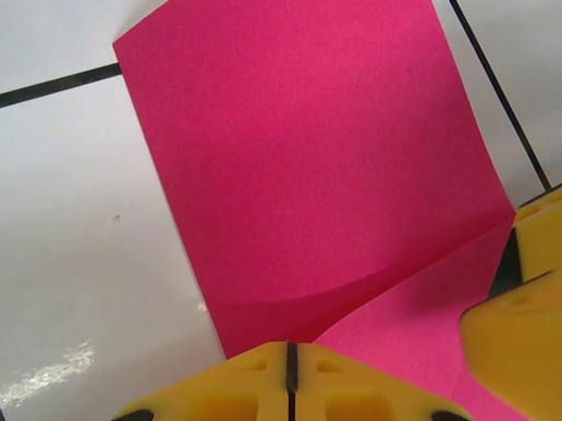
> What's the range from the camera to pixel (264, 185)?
It's about 5.0 inches away.
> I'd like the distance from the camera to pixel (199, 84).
5.1 inches, roughly.
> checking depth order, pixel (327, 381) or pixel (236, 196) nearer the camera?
I'd say pixel (327, 381).
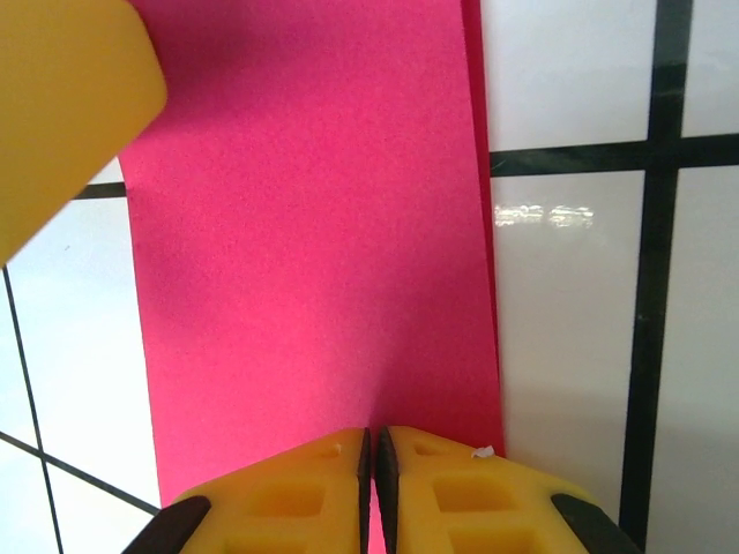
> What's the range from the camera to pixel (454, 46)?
It's about 2.7 inches away.
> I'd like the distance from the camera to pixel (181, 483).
5.1 inches, roughly.
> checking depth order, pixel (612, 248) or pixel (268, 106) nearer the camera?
I'd say pixel (612, 248).
